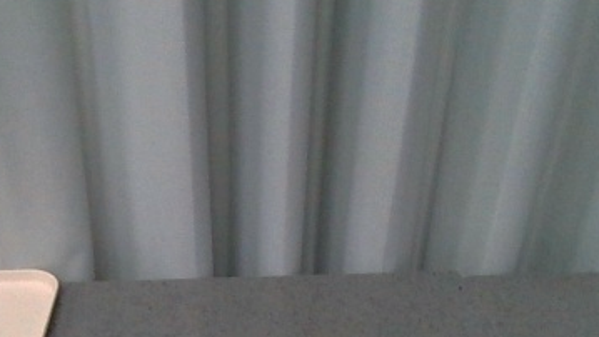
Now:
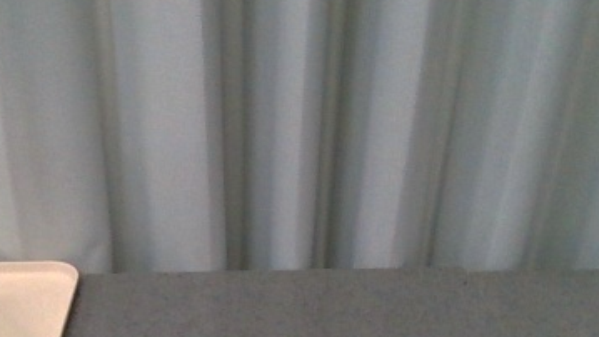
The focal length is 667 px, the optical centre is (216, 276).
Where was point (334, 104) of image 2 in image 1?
[323, 103]
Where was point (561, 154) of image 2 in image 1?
[558, 154]
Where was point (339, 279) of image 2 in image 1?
[330, 285]
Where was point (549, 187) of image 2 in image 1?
[546, 188]
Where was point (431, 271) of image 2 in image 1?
[424, 275]
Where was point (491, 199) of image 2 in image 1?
[486, 201]
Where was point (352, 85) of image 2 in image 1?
[342, 84]
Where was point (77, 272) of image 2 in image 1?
[57, 281]
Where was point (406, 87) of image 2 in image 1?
[398, 86]
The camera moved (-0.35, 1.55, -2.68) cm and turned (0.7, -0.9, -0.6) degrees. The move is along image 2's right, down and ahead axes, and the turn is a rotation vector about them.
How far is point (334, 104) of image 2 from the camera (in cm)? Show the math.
Same point in image 1: (323, 103)
Lens distortion: small
Corrected for the turn = (323, 103) rotated by (-0.7, 0.9, 0.6) degrees = (335, 112)
Shift in y = 112 - 104 = 8 px, too small to triangulate
Estimated depth ≈ 66.5 cm
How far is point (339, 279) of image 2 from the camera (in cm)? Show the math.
Same point in image 1: (330, 285)
Lens distortion: small
Corrected for the turn = (330, 285) rotated by (-0.7, 0.9, 0.6) degrees = (341, 294)
Shift in y = 294 - 279 = 15 px
Pixels from centre = 294 - 276 = 18 px
Depth = (focal length * move down - pixels from centre * move ahead) / shift = (667 * 1.55 - 18 * (-2.68)) / 15 = (1033.85 - (-48.24)) / 15 = 1082.09 / 15 = 72.1 cm
